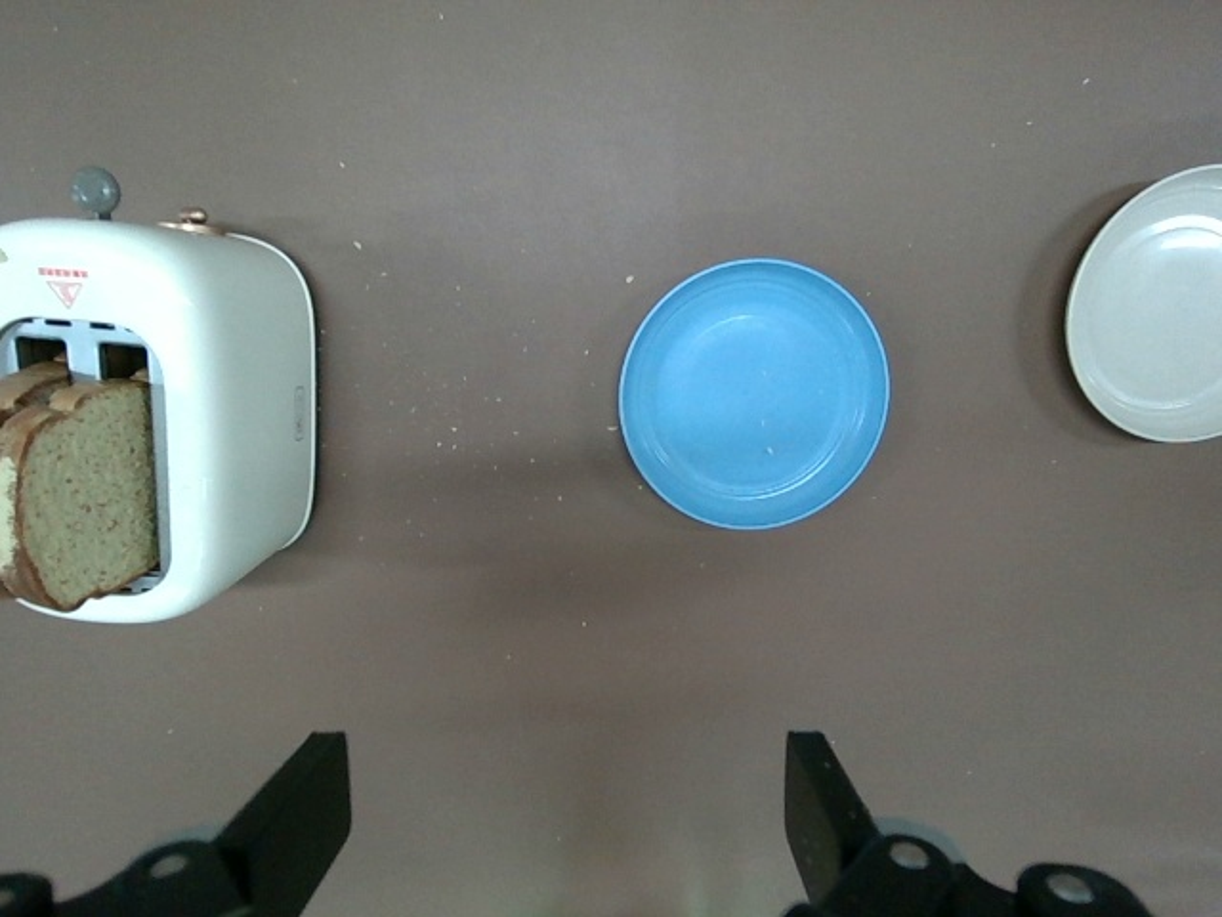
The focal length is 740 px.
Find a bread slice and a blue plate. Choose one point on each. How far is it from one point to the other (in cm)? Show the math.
Bread slice: at (79, 482), depth ≈ 36.1 cm
Blue plate: at (753, 383), depth ≈ 55.5 cm
Difference across the image ≈ 37.4 cm
Depth difference = 55.5 − 36.1 = 19.4 cm
Total distance = √(difference across the image² + depth difference²) = √(37.4² + 19.4²) = 42.1 cm
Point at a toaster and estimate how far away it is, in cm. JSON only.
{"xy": [184, 300], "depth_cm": 38.4}
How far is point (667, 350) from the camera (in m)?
0.545
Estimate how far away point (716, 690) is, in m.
0.619
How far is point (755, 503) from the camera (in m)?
0.571
